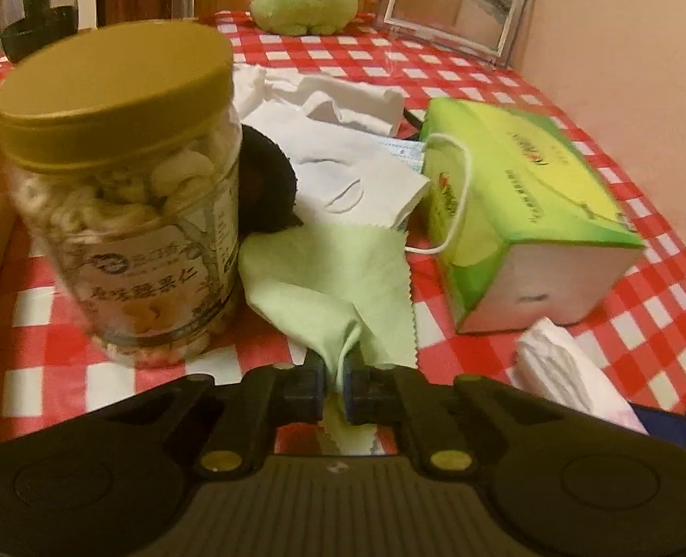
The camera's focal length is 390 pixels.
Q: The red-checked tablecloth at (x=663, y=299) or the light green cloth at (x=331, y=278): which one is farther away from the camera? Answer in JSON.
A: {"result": "red-checked tablecloth"}
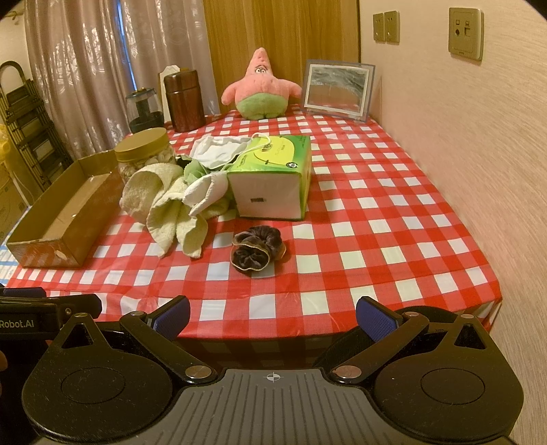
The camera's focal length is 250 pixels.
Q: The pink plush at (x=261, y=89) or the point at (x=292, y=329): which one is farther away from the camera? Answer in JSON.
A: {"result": "pink plush at (x=261, y=89)"}
